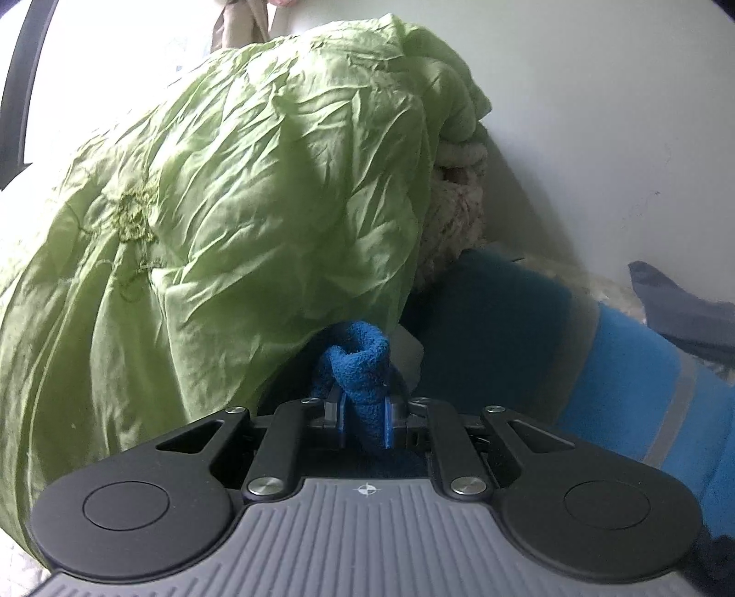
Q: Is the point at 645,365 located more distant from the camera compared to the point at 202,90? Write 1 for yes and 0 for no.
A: 1
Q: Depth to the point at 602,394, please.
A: I'd estimate 35.1 cm.
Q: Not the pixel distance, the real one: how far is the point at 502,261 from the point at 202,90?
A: Straight line: 38.7 cm.
